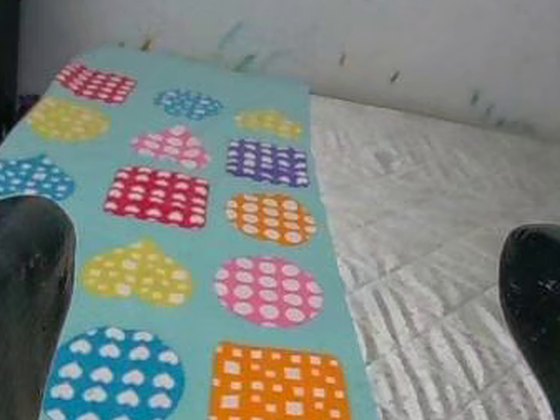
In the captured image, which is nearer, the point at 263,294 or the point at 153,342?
the point at 153,342

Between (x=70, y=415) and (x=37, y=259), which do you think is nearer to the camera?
(x=37, y=259)

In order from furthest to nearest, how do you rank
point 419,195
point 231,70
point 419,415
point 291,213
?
point 231,70
point 419,195
point 291,213
point 419,415

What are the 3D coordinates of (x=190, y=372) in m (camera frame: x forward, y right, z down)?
(0.637, -0.085, 0.153)

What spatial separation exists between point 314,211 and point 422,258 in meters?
0.160

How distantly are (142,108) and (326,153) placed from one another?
31.5cm

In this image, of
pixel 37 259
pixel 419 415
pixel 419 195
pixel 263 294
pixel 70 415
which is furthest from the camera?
pixel 419 195

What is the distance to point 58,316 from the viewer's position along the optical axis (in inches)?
3.76

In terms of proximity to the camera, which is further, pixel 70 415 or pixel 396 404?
pixel 396 404

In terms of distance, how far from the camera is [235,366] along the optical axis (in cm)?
66.0

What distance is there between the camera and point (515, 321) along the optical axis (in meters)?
0.100

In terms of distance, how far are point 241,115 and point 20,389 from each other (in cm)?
112.3

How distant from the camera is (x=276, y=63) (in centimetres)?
139.4

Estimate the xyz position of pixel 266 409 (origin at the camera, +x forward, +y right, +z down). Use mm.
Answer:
(619, -13, 181)

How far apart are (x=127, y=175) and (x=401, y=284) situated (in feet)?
1.286

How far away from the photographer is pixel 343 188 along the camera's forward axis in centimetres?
104.3

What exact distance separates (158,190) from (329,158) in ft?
1.111

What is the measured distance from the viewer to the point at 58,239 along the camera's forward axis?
9.3 centimetres

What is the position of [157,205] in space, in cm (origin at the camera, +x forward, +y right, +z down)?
(87.7, -16.0, -0.7)

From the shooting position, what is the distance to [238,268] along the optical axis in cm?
80.2

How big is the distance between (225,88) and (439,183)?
1.419 ft

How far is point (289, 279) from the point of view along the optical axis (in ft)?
2.643

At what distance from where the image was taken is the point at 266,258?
2.732ft
